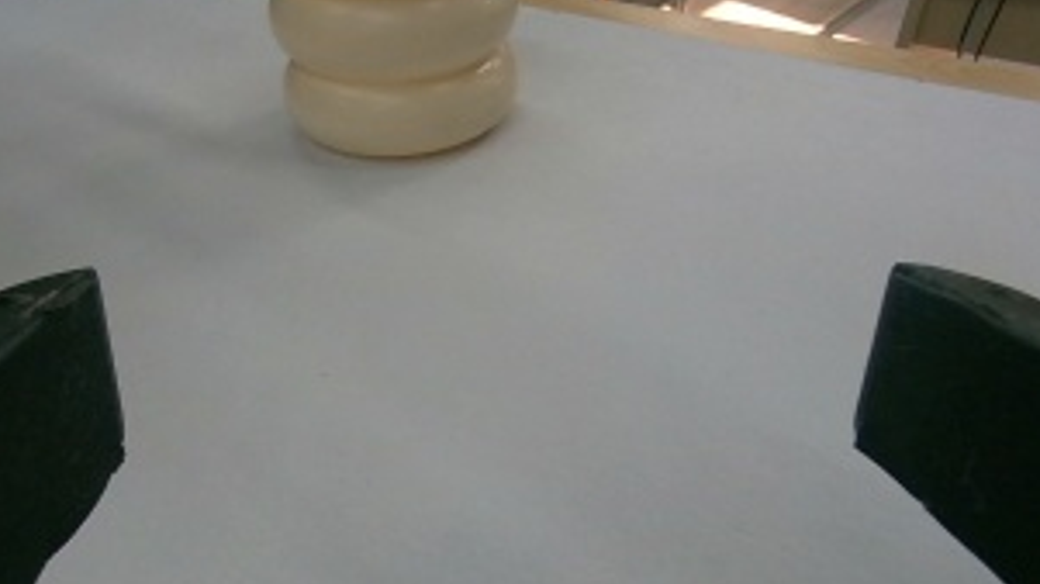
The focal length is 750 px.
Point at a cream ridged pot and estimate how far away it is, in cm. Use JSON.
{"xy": [392, 12], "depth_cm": 27.3}
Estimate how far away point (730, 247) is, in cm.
24.9
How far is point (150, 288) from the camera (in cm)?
25.0
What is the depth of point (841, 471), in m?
0.17
